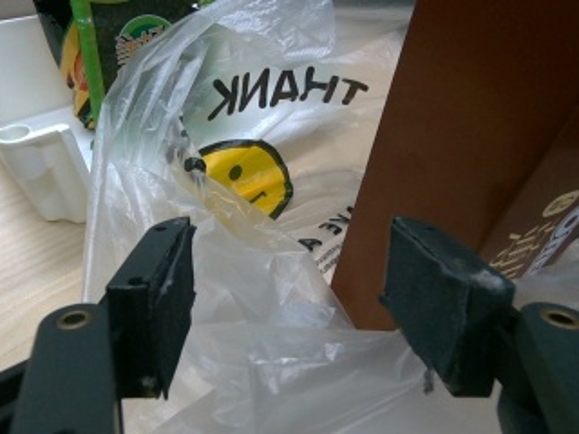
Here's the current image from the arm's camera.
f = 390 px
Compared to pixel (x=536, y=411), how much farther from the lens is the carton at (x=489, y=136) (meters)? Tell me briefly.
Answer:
Relative to the camera, the carton at (x=489, y=136) is deeper than pixel (x=536, y=411) by 0.036 m.
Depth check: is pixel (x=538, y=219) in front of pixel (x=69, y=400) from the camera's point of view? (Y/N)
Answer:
N
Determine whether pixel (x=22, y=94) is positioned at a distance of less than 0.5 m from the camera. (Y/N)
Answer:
Y
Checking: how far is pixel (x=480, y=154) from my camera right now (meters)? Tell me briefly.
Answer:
Pixel (x=480, y=154) is at a depth of 0.100 m.
